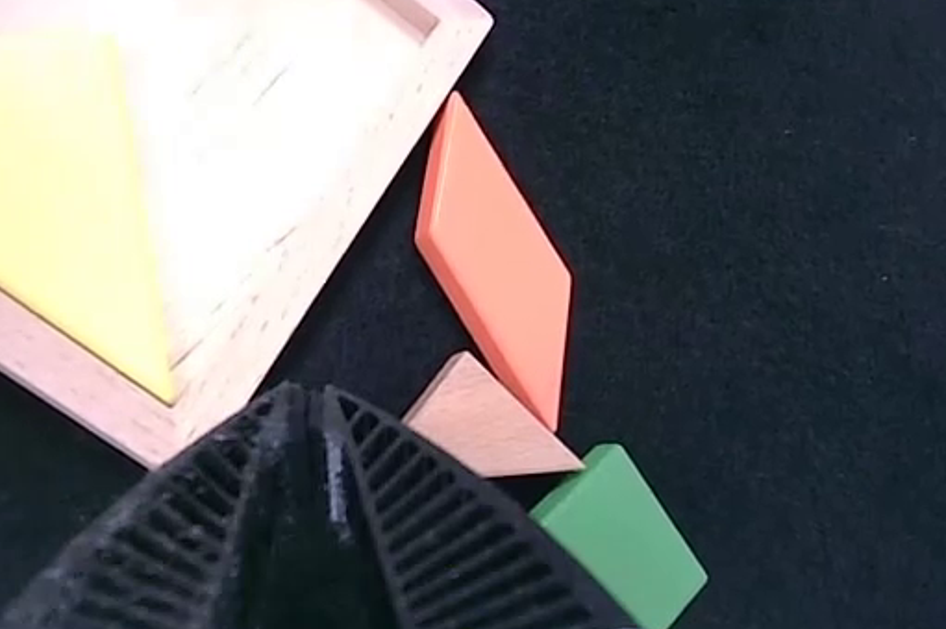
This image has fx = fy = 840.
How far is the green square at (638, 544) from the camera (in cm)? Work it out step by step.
Physical span ≈ 3.6 cm
Endpoints: (570, 476), (694, 599)
Apparent span = √((694 - 570)² + (599 - 476)²) = 175 px
Distance = focal length · physical span / apparent span = 840 · 3.6 / 175 = 17.3 cm
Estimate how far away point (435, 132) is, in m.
0.185
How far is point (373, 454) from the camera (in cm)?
12.1
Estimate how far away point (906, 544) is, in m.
0.211
